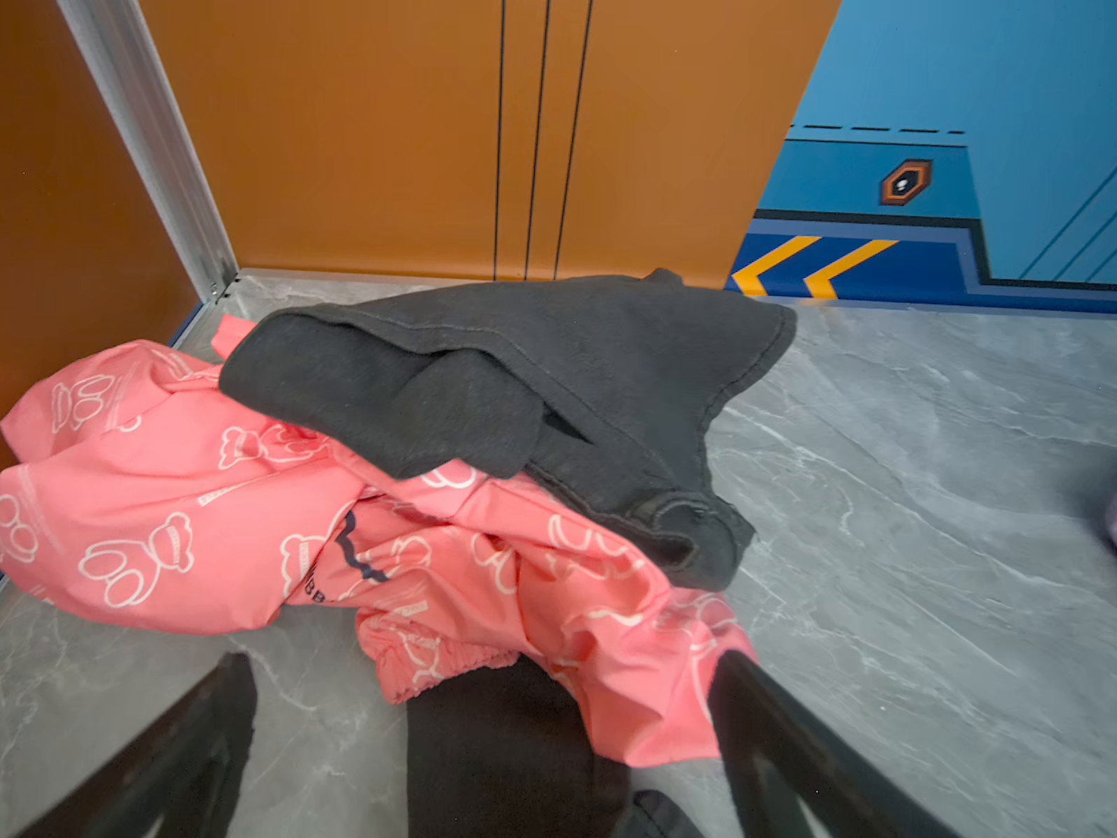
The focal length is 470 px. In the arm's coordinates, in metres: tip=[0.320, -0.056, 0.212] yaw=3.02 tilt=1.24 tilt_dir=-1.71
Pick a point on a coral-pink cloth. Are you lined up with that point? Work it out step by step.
Coral-pink cloth: at (174, 513)
Where the gripper would land if lowered vertically: (473, 800)
Error right in the picture: about -0.163 m
Error up in the picture: about 0.113 m
Picture right, in the arm's axes = (cos(yaw), sin(yaw)) = (cos(3.02), sin(3.02)) = (-0.993, 0.121)
Picture up, in the arm's axes = (-sin(yaw), cos(yaw)) = (-0.121, -0.993)
Move = error right * picture right + error up * picture up = -0.163 * (-0.993, 0.121) + 0.113 * (-0.121, -0.993) = (0.148, -0.132) m
Goal = tip + move = (0.320, -0.056) + (0.148, -0.132) = (0.468, -0.188) m
Distance to move = sqrt(0.148^2 + (-0.132)^2) = 0.198 m
Lined up (within 0.02 m)? 0.198 >= 0.02, so no
